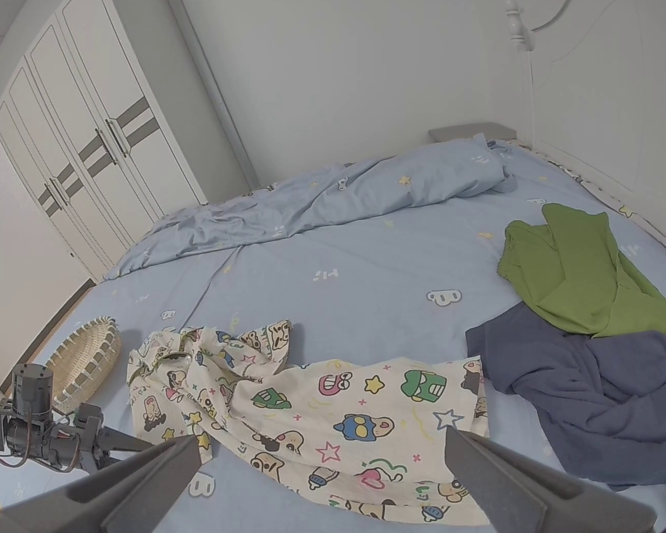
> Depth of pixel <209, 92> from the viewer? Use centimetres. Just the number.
143.3
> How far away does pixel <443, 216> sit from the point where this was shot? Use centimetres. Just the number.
60.2
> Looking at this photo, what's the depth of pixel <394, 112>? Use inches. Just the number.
57.0
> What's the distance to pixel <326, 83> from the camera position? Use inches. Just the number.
55.1
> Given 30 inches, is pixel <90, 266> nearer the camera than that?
No.
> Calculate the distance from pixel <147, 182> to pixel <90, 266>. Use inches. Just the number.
46.3
